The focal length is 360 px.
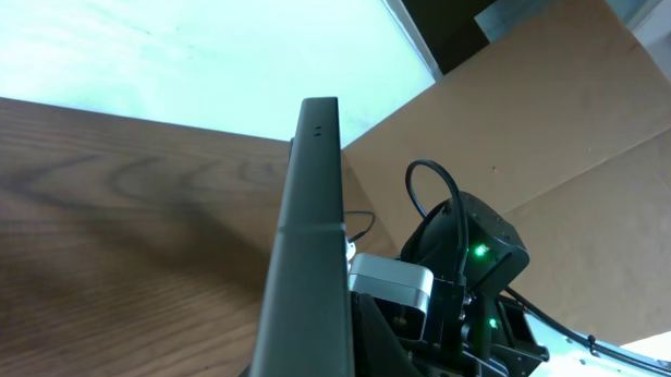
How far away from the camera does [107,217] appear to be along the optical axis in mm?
389

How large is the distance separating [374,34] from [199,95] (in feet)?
1.038

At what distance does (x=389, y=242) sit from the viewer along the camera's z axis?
3.422 feet

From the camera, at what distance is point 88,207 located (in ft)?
1.241

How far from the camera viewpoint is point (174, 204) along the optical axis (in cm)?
47.7

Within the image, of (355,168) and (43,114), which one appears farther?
(355,168)

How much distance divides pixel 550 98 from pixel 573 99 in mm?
49

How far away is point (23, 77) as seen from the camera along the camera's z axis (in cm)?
35.9

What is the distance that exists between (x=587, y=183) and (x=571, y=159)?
0.223 ft

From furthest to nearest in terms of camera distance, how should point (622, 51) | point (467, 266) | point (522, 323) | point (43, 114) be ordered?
point (622, 51), point (43, 114), point (522, 323), point (467, 266)

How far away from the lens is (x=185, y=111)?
551 mm

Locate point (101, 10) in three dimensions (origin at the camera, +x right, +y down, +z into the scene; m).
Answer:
(-0.222, -0.169, 0.336)

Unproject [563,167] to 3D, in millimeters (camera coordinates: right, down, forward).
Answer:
(561, -52, 854)

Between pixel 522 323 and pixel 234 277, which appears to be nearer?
pixel 522 323

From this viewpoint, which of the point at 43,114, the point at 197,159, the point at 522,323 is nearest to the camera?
the point at 522,323

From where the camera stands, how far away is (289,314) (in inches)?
2.60

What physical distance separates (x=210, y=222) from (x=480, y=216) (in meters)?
0.383

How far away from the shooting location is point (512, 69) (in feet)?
2.915

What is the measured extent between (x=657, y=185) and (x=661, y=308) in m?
0.281

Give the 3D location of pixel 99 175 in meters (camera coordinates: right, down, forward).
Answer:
(-0.271, -0.014, 0.408)

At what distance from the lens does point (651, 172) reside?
2.560ft

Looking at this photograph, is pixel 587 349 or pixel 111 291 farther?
pixel 111 291

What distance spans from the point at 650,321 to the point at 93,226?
3.614ft
